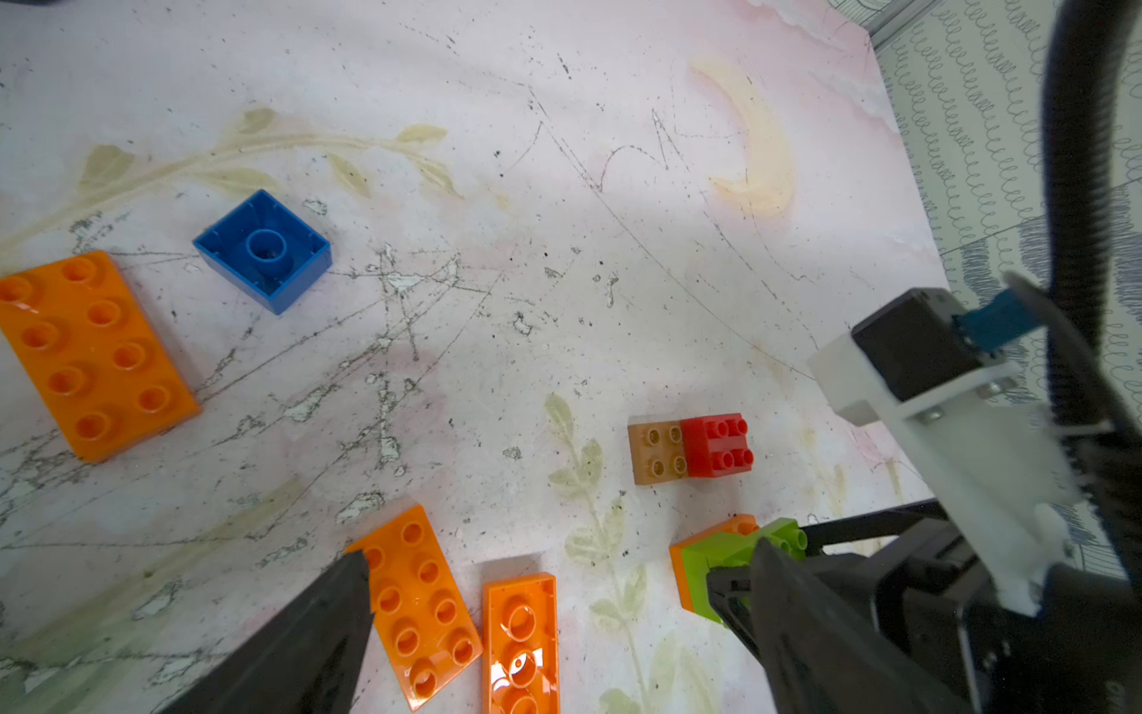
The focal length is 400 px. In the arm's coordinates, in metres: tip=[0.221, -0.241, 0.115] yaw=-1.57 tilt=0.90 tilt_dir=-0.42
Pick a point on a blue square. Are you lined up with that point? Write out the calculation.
Blue square: pixel (263, 251)
Where the gripper would land if lowered straight down: (460, 536)
Gap right in the image ≈ -0.092 m
Gap up in the image ≈ 0.104 m
Image right, in the arm's axes = (cos(yaw), sin(yaw)) = (cos(-1.57), sin(-1.57)) = (0.001, -1.000)
Image up, in the arm's axes = (-sin(yaw), cos(yaw)) = (1.000, 0.001)
Move = gap right × image right + gap up × image up = -0.092 × (0.001, -1.000) + 0.104 × (1.000, 0.001) = (0.104, 0.092) m
New position = tip + move = (0.221, -0.241) + (0.104, 0.092) = (0.325, -0.149) m
Distance to move = √(0.104² + 0.092²) = 0.139 m
Lined up (within 0.02 m)? 0.139 ≥ 0.02, so no
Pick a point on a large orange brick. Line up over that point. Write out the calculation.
Large orange brick: pixel (92, 354)
Where the gripper would land if lowered straight down: (460, 536)
Gap right in the image ≈ -0.131 m
Gap up in the image ≈ 0.059 m
Image right, in the arm's axes = (cos(yaw), sin(yaw)) = (cos(-1.57), sin(-1.57)) = (0.001, -1.000)
Image up, in the arm's axes = (-sin(yaw), cos(yaw)) = (1.000, 0.001)
Move = gap right × image right + gap up × image up = -0.131 × (0.001, -1.000) + 0.059 × (1.000, 0.001) = (0.059, 0.131) m
New position = tip + move = (0.221, -0.241) + (0.059, 0.131) = (0.280, -0.110) m
Distance to move = √(0.059² + 0.131²) = 0.144 m
Lined up to begin with (within 0.02 m)? 0.144 ≥ 0.02, so no
